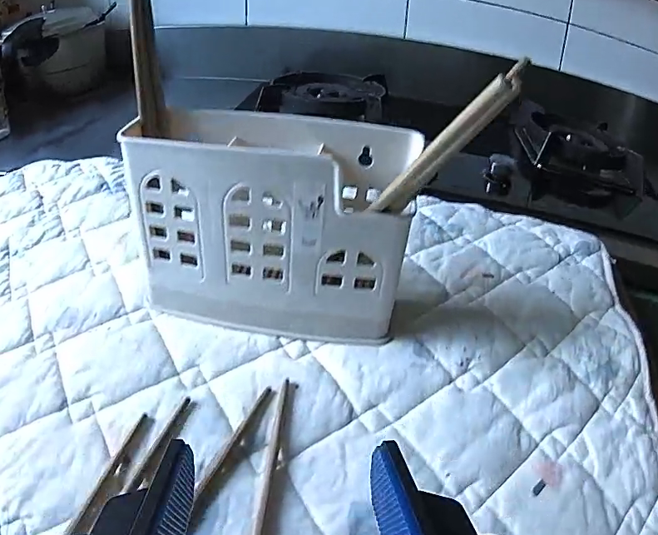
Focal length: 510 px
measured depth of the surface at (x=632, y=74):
90.8 centimeters.
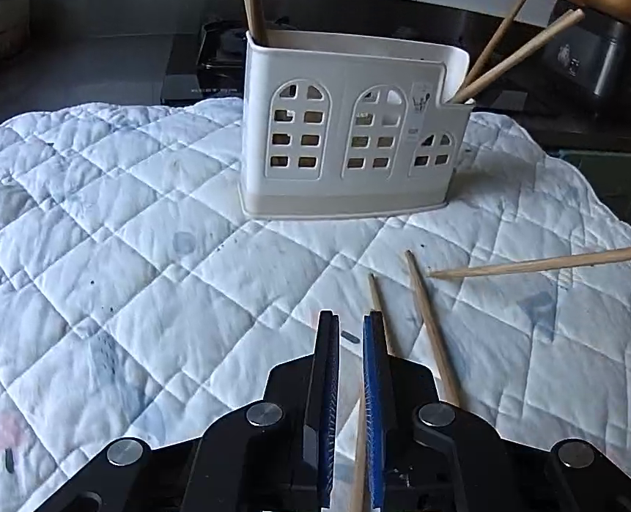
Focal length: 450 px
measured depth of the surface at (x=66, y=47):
80.0 centimeters.
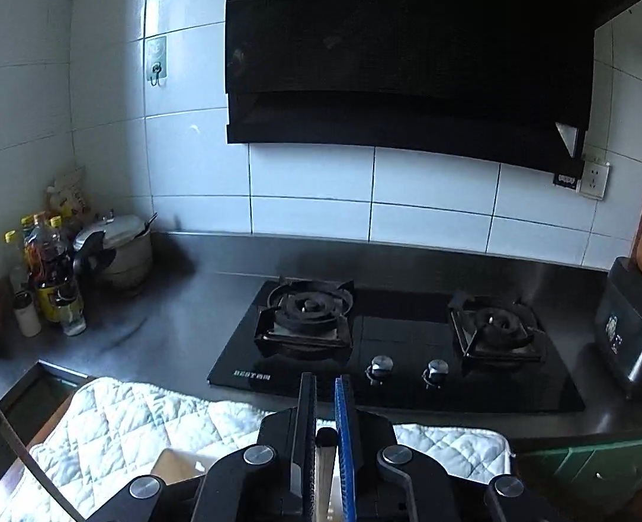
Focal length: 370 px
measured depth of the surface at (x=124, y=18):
81.1 centimeters.
